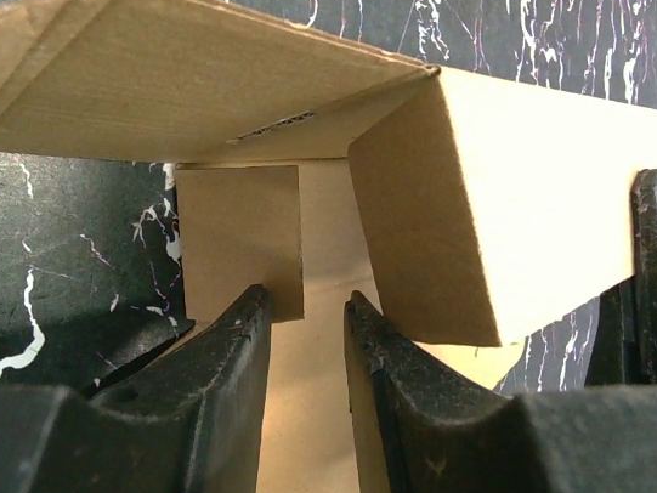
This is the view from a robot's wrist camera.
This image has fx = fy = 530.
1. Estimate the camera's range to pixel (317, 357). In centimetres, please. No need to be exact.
The camera is 19 cm from pixel (317, 357).
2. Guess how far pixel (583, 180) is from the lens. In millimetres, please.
126 mm from the camera.
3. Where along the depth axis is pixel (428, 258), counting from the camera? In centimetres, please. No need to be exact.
That's 10 cm.
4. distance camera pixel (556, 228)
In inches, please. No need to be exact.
It's roughly 4 in from the lens.
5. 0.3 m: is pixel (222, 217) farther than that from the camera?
No.
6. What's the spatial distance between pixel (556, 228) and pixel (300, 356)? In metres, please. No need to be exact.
Approximately 0.10 m.
